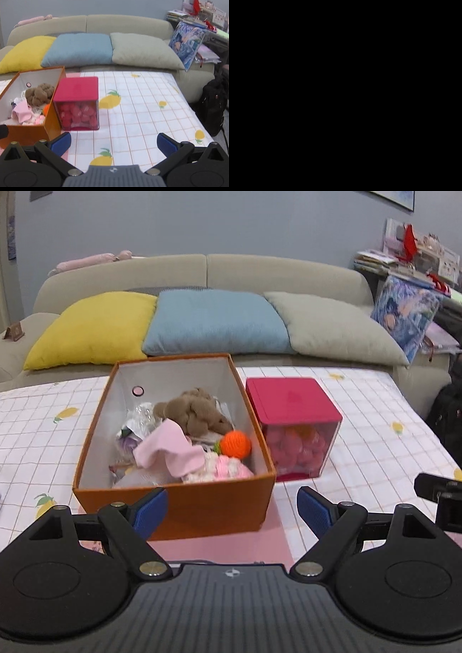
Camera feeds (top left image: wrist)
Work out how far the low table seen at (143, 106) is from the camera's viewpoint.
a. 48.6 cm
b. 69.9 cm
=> a.
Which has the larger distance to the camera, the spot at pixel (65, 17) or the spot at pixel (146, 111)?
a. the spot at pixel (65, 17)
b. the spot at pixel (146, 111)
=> a.
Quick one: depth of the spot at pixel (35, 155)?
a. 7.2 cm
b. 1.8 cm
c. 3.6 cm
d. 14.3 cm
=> a.
